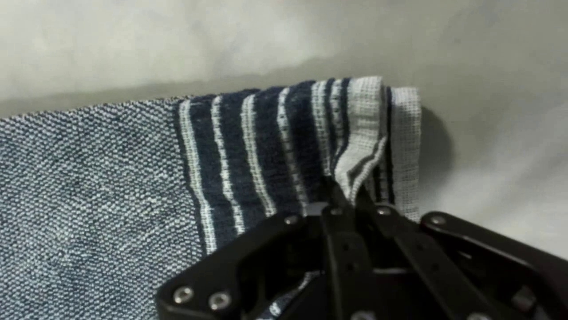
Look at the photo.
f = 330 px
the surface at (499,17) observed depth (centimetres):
18.6
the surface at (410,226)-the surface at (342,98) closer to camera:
surface at (410,226)
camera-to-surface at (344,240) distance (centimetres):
10.1
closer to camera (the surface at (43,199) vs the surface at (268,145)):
surface at (268,145)
